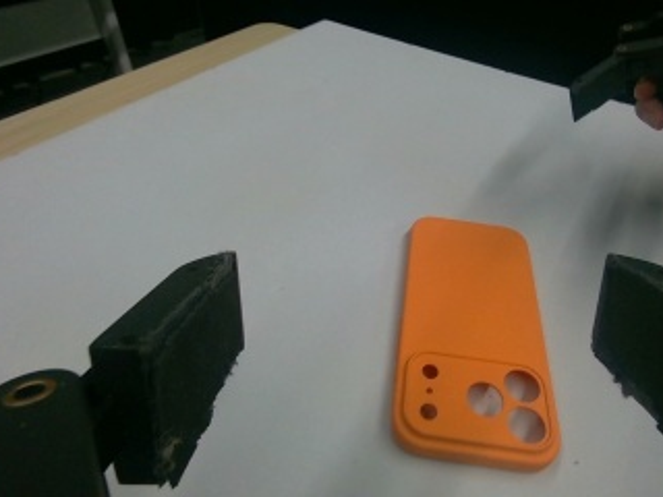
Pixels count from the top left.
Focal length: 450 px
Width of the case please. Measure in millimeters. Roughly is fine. 75
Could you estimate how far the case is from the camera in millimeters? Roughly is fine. 228
